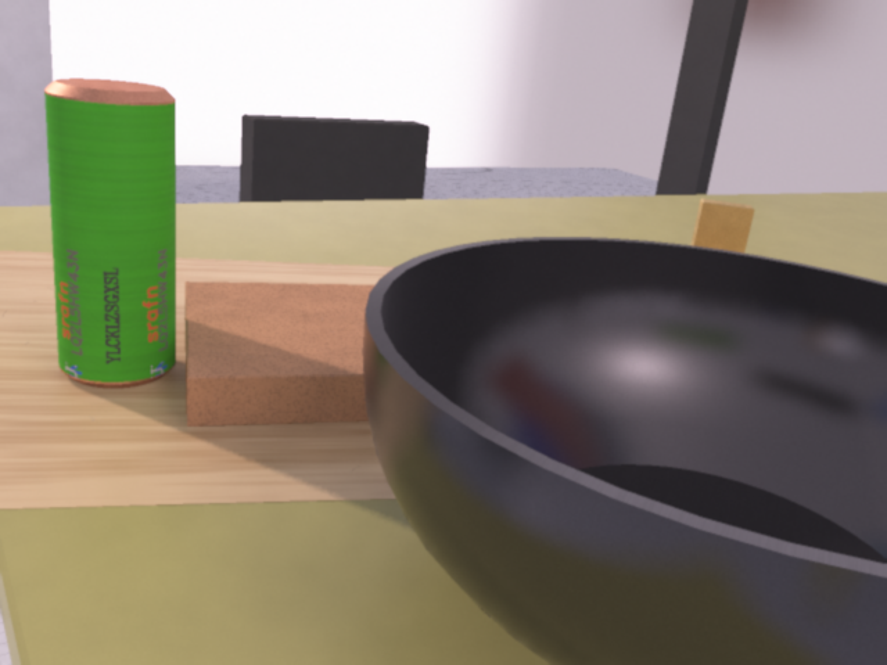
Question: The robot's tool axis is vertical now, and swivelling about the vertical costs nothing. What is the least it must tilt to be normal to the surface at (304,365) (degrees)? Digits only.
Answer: 0

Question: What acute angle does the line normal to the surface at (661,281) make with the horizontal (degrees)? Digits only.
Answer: 6

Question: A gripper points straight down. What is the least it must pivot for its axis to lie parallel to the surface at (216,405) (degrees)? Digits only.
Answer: 0

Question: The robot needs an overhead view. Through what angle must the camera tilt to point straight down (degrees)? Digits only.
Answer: 70

